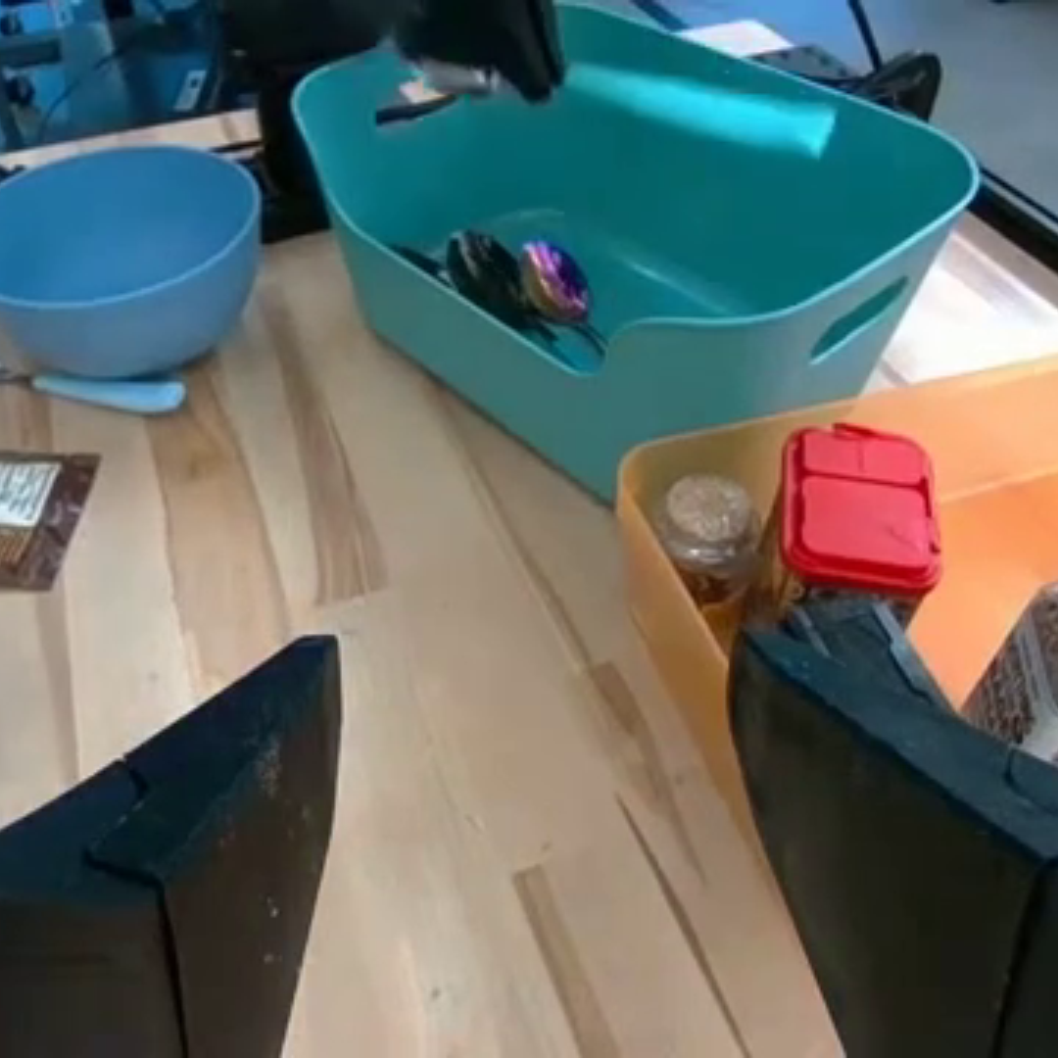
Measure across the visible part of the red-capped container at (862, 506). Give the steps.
Physical size: about 5.0 cm
Opposite edges: (768, 524), (936, 524)
Apparent size = 936 - 768 = 168 px
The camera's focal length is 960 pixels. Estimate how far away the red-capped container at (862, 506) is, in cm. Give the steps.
Distance = focal length * physical size / apparent size = 960 * 5.0 / 168 = 28.6 cm
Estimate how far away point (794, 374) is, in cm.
34.0
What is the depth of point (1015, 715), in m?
0.280
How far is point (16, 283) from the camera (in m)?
0.480
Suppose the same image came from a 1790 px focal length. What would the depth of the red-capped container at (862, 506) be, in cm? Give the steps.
Distance = focal length * physical size / apparent size = 1790 * 5.0 / 168 = 53.3 cm
